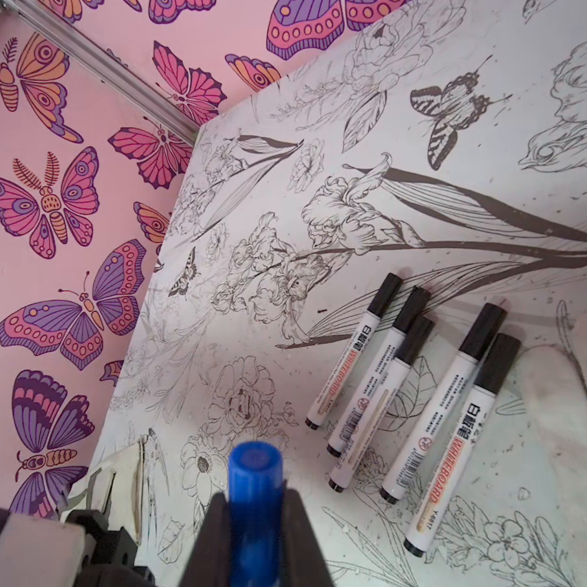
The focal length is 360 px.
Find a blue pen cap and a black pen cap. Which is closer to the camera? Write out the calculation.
Blue pen cap: pixel (256, 460), depth ~ 8.3 cm
Black pen cap: pixel (417, 299), depth ~ 26.9 cm
Depths: 8.3 < 26.9
Closer to the camera: blue pen cap
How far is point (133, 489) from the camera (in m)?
0.499
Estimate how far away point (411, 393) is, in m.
0.265
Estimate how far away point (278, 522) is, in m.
0.084
